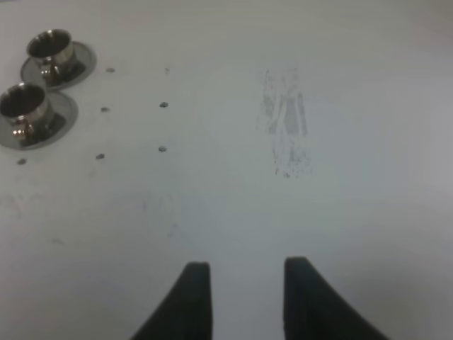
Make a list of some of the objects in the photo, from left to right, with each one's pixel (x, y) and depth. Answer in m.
- metal cup: [27, 108]; 0.497 m
- metal saucer: [30, 71]; 0.569 m
- metal cup: [52, 51]; 0.559 m
- metal saucer: [66, 110]; 0.533 m

